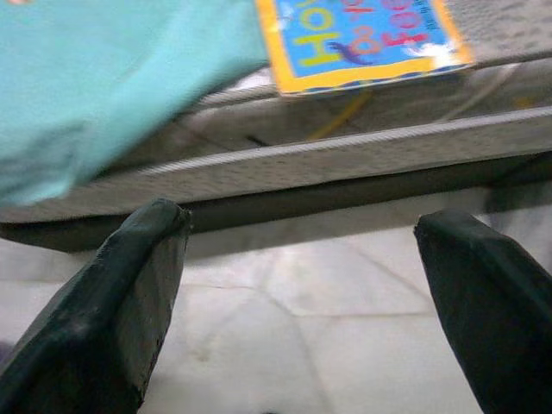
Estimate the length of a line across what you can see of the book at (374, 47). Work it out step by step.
Real size ≈ 18.8 cm
Edges: (267, 47), (468, 47)
Apparent size = 468 - 267 = 201 px
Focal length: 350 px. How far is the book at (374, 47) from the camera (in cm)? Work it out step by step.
Distance from the camera = focal length * real size / apparent size = 350 * 18.8 / 201 = 32.7 cm
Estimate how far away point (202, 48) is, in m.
0.327
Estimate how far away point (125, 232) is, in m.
0.075
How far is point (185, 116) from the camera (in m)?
0.315
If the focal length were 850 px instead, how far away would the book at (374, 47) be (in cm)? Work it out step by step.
Distance from the camera = focal length * real size / apparent size = 850 * 18.8 / 201 = 79.5 cm
